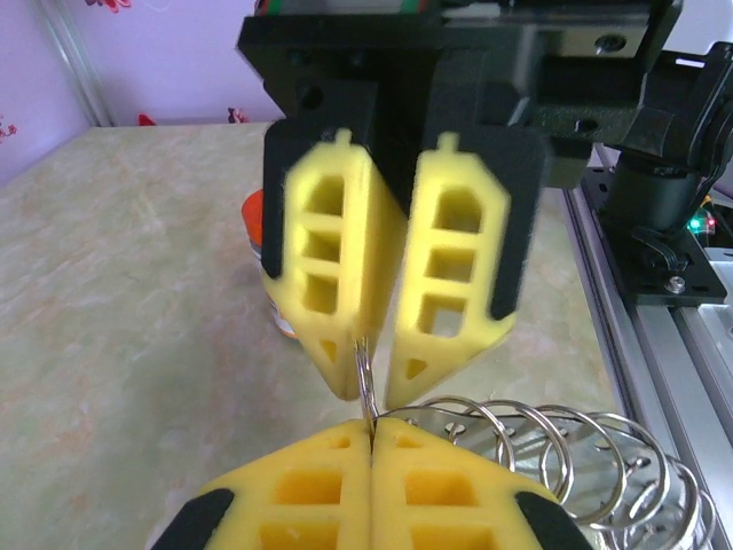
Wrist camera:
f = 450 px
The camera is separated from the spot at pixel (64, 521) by twenty-five centimetres.
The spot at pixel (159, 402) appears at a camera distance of thirty-one centimetres.
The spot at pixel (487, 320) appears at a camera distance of ten centimetres.
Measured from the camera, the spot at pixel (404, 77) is eleven centimetres away.
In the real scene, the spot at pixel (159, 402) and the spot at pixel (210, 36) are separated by fifty-eight centimetres, point to point.
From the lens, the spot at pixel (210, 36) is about sixty-seven centimetres away.
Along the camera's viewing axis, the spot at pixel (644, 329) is thirty-two centimetres out.
